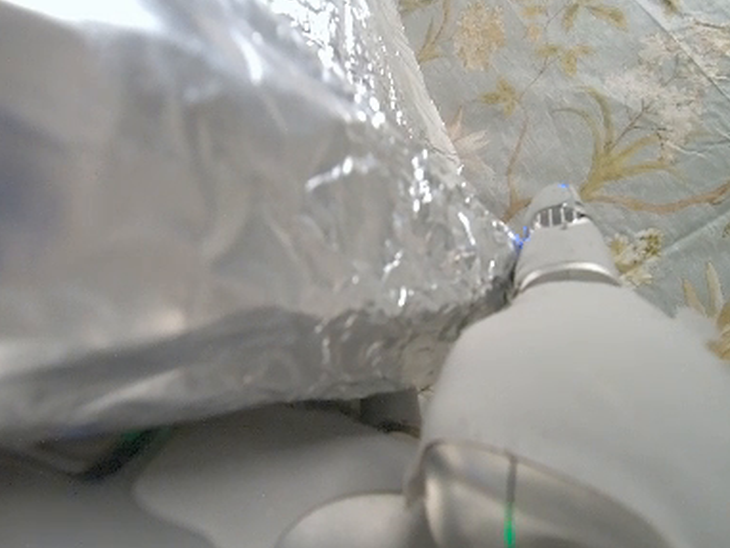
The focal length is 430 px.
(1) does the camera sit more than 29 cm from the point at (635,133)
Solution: yep
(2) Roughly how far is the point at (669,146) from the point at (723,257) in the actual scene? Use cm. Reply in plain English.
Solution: 12.6 cm or so.
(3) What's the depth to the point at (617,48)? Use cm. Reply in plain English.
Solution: About 52.9 cm from the camera.
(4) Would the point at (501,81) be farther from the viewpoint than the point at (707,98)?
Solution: yep
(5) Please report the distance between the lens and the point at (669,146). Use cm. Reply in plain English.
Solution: The camera is 48.9 cm from the point at (669,146).
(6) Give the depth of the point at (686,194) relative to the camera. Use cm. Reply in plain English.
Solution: It's about 47.5 cm away.
